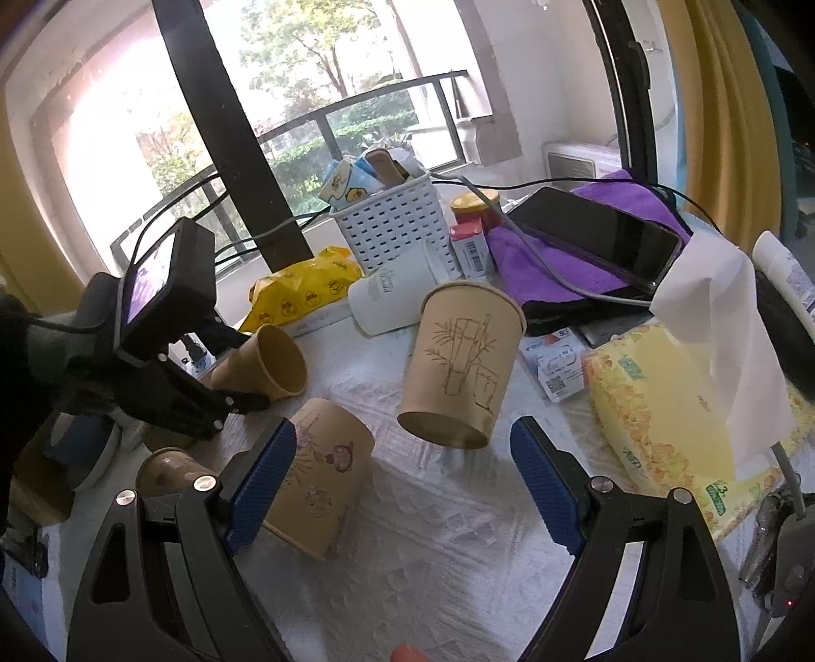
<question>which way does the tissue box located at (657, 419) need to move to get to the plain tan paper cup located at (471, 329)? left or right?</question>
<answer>left</answer>
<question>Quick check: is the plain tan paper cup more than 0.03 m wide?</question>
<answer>yes</answer>
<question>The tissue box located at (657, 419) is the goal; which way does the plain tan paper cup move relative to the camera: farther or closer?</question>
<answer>closer</answer>
